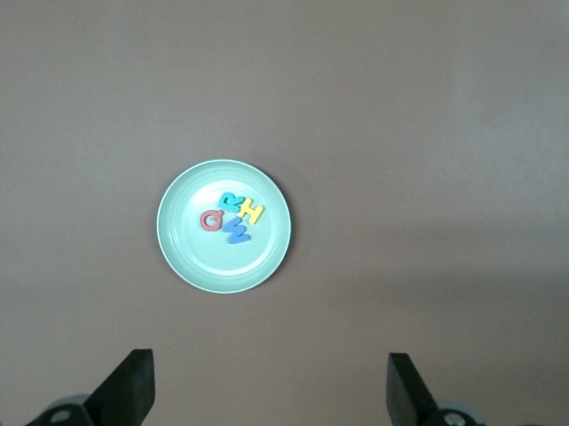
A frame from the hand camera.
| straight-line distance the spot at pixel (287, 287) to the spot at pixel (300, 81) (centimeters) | 31 |
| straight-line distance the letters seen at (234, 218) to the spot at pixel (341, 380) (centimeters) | 31 |
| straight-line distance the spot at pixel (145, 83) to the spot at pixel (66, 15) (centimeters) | 15 |
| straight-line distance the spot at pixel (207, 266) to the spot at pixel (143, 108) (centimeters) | 26 |
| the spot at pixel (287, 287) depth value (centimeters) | 62 |
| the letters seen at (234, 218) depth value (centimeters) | 61 |
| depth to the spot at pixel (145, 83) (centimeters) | 61 |
